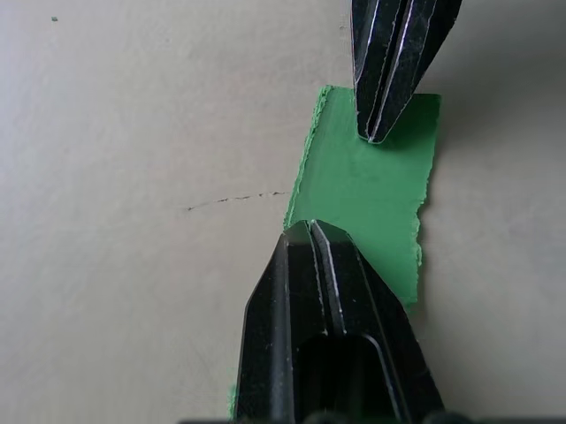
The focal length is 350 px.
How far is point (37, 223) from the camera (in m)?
0.110
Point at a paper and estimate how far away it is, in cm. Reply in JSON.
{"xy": [358, 185], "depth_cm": 11.2}
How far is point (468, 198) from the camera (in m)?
0.111
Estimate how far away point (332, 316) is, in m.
0.061
